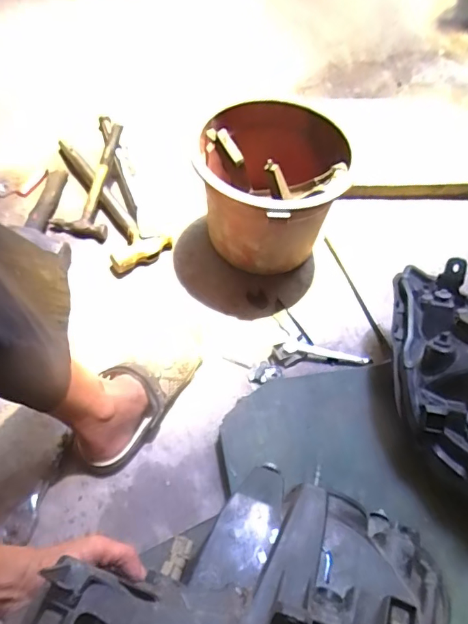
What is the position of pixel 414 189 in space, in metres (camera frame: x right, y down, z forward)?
(0.387, -0.261, 1.015)

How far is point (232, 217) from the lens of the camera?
0.77m

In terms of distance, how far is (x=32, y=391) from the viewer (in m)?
0.52

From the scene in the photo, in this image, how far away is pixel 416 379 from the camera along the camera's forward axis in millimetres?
630

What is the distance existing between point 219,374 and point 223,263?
0.22 meters

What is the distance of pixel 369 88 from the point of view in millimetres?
1257

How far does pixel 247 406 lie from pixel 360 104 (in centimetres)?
90.3

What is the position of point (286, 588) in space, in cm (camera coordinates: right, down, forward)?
(4.1, 21.6, 36.6)

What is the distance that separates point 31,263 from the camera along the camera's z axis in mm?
528

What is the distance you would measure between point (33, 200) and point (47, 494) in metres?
0.58

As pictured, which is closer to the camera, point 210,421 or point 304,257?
point 210,421

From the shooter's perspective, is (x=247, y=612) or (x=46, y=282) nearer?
(x=247, y=612)

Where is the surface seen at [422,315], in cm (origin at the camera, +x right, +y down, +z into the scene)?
(27.9, 0.5, 70.1)

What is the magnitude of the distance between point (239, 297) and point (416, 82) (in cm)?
87.9

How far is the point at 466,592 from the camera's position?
1.906 ft

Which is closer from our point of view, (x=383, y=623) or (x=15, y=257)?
(x=383, y=623)

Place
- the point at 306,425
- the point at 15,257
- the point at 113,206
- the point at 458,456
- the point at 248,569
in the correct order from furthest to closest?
the point at 113,206
the point at 306,425
the point at 458,456
the point at 15,257
the point at 248,569

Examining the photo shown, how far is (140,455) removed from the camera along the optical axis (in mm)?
688

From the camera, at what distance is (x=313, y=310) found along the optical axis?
0.85 meters

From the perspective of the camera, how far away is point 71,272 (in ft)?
2.92

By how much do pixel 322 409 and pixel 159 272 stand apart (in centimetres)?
39.6

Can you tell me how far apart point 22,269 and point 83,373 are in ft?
0.50

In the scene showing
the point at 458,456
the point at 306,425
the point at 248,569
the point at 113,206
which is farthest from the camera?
the point at 113,206
